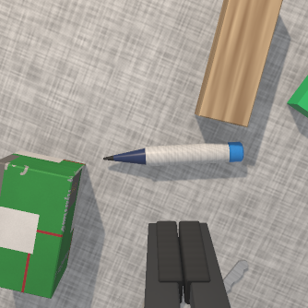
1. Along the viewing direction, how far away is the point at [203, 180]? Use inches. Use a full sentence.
The z-distance from the camera to the point at [203, 180] is 9.2 inches.
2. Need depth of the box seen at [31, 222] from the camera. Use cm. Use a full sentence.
The box seen at [31, 222] appears at a camera distance of 19.7 centimeters.
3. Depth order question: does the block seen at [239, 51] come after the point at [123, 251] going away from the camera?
No
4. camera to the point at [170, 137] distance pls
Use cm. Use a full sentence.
The point at [170, 137] lies at roughly 22.7 centimeters from the camera.
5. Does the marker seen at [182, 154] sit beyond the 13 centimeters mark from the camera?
Yes
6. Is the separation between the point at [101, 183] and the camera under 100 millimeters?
No
